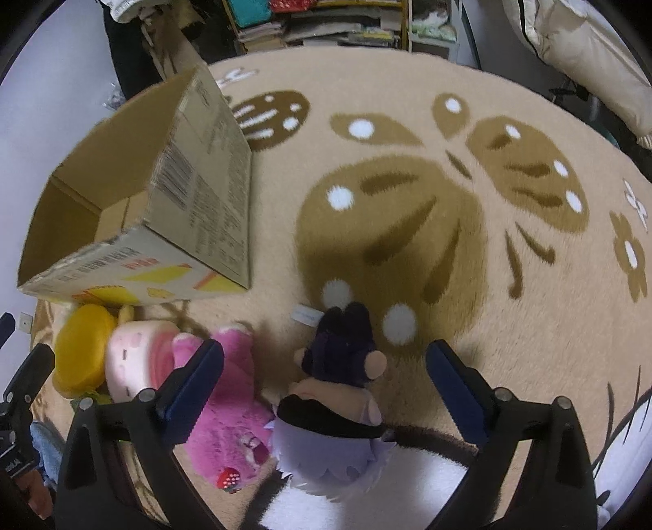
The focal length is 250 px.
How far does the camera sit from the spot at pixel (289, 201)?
19.5 centimeters.

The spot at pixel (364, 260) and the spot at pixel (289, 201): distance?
About 7.7 centimeters.

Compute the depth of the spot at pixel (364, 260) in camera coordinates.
17.2 centimeters, roughly.

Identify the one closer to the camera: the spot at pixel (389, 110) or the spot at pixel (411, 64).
Should be the spot at pixel (389, 110).

